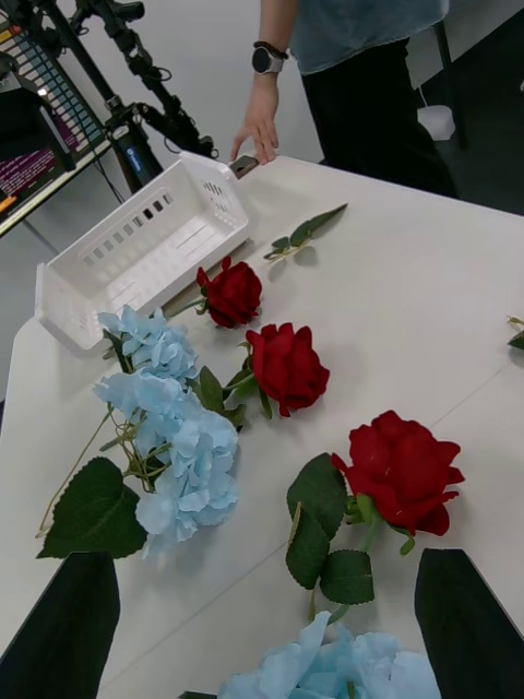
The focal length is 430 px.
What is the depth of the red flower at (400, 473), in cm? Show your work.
Actual size: about 6.0 cm
Edge pixels: (379, 512), (426, 428)
Size in pixels = sqrt((426 - 379)^2 + (512 - 428)^2) = 96 px
Depth = focal length * actual size / size in pixels = 430 * 6.0 / 96 = 26.9 cm
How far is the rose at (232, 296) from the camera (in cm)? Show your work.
Actual size: about 8.6 cm
Edge pixels: (222, 260), (240, 323)
Size in pixels = sqrt((240 - 222)^2 + (323 - 260)^2) = 66 px
Depth = focal length * actual size / size in pixels = 430 * 8.6 / 66 = 56.0 cm
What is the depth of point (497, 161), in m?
1.737
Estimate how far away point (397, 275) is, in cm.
47.5
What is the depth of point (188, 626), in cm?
33.3
